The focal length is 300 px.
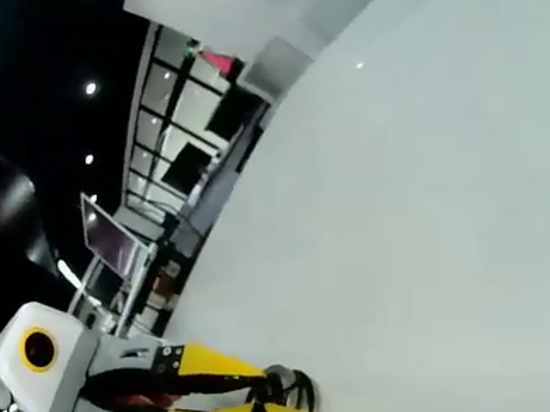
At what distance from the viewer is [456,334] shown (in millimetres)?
84

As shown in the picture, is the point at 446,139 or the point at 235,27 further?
the point at 235,27

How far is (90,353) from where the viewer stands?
151 mm

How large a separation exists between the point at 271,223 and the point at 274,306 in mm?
139

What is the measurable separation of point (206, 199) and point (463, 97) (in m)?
2.467

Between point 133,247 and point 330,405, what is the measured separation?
0.704 m

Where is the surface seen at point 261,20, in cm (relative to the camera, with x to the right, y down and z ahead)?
(-8.4, -159.2, 215.5)

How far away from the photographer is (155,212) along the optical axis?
17.913 ft

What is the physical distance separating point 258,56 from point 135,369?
1.799m

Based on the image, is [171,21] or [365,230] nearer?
[365,230]

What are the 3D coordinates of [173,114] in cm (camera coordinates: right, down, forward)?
(-146.7, -141.4, 408.9)

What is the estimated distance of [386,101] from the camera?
0.258m

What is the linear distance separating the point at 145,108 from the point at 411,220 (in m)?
4.679

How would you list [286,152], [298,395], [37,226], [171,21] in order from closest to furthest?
[298,395] < [286,152] < [37,226] < [171,21]

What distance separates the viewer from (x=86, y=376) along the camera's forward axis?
0.461 ft

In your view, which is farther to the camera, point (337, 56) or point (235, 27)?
point (235, 27)

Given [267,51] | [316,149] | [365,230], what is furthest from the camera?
[267,51]

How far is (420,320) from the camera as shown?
0.338 feet

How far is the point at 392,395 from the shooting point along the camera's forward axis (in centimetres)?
9.0

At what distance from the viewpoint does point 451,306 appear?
0.094 metres

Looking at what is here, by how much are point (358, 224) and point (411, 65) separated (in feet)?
0.624

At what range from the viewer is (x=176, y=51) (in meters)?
3.300

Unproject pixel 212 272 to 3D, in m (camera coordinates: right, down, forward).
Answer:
(-0.106, 0.112, 0.484)
